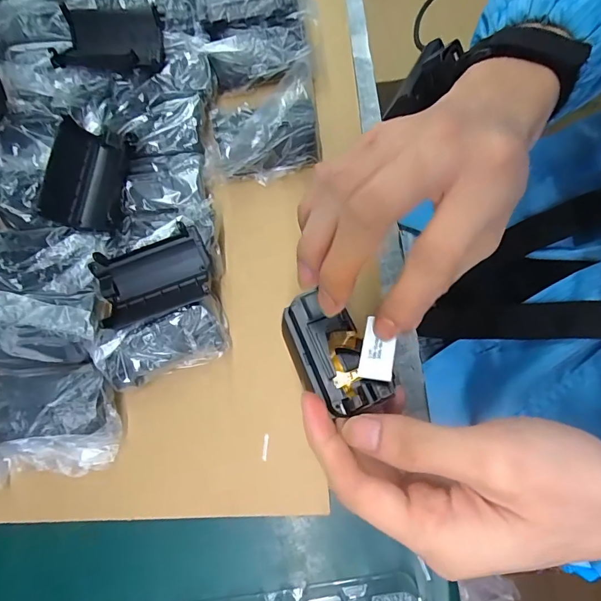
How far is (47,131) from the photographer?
28.1 cm

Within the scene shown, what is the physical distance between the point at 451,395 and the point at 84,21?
1.436 ft

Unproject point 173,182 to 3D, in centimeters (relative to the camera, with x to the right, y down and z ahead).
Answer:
(-8.6, -8.0, 27.2)

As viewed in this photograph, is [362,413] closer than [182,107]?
Yes

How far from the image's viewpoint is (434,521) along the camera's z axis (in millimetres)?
155

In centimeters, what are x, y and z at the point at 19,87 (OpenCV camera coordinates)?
(-20.4, -15.5, 29.0)

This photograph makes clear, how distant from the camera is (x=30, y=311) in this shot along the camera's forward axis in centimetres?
25.2

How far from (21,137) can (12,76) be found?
0.06 m

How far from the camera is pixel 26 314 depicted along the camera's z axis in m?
0.25

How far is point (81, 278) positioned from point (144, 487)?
139 millimetres

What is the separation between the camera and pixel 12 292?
256mm

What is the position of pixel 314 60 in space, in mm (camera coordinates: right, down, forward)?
(10, -175, 292)

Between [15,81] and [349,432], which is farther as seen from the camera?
[15,81]

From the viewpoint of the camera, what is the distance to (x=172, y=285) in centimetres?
25.9

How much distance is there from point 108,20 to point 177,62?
0.06m

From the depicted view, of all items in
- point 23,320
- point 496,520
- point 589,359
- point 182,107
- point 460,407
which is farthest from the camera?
point 460,407

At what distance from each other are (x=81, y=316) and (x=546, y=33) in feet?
1.06

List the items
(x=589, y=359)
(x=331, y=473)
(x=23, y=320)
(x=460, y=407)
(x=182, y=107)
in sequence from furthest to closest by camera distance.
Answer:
(x=460, y=407)
(x=589, y=359)
(x=182, y=107)
(x=23, y=320)
(x=331, y=473)

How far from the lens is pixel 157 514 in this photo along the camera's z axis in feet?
0.81

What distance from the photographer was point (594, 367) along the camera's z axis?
31.1cm

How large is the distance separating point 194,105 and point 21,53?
0.459ft

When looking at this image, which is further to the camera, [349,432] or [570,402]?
[570,402]

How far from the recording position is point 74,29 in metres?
0.29
